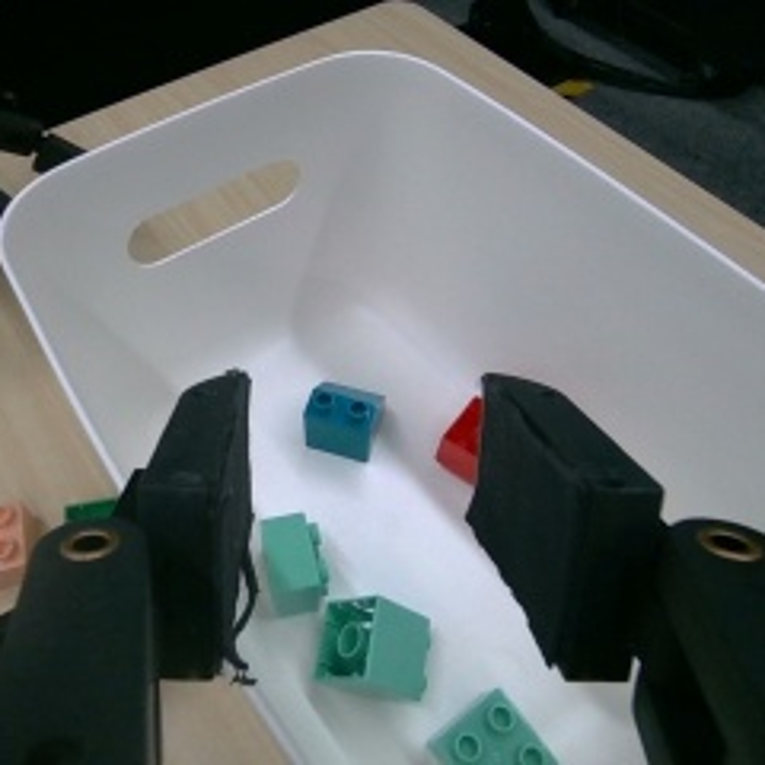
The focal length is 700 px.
Operator: After turning this image a quarter turn counterclockwise, is the red brick near (460, 438) above or below the blue brick near (345, 419)?
Robot: Above.
Operator: Placing cropped thumbnails of the red brick near (460, 438) and the blue brick near (345, 419) side by side in their original left-to-right order, which would be at the left end, the red brick near (460, 438) or the blue brick near (345, 419)?
Robot: The blue brick.
